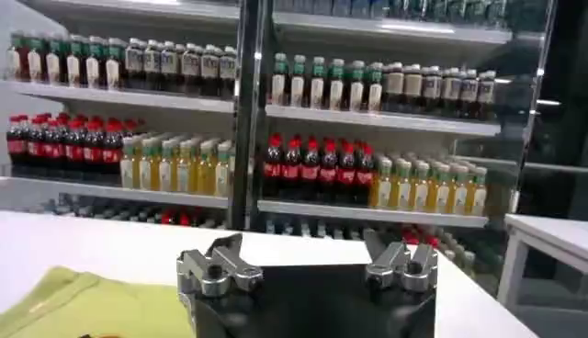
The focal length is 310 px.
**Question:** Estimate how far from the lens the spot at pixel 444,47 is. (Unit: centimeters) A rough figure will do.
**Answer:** 123

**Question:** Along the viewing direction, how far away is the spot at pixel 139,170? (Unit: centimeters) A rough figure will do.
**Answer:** 116

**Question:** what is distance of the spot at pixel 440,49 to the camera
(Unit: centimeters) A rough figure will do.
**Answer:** 124

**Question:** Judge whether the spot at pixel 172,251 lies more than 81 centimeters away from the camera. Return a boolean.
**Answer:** False

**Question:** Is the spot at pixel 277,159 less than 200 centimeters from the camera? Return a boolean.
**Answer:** True

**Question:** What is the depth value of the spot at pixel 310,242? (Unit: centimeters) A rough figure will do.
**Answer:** 63

